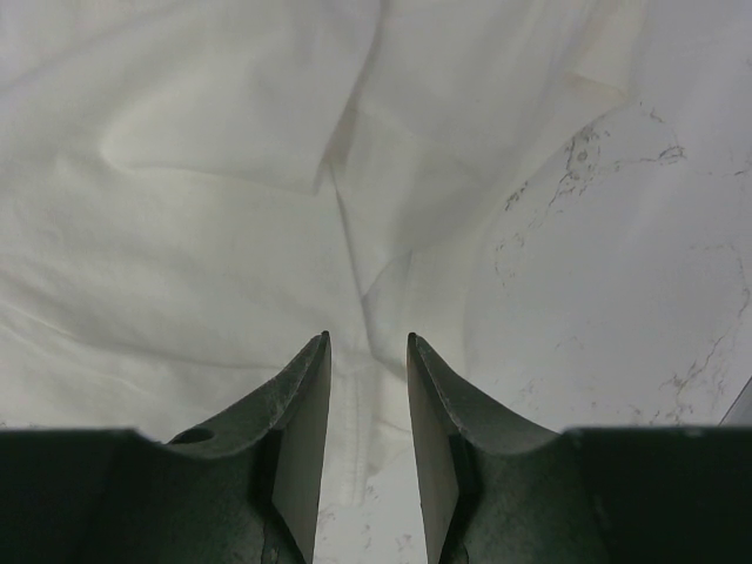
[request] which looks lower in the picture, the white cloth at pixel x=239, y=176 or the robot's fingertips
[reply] the robot's fingertips
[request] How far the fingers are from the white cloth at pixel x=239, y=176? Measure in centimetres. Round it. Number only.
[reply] 7
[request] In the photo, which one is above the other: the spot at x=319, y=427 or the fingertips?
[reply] the fingertips
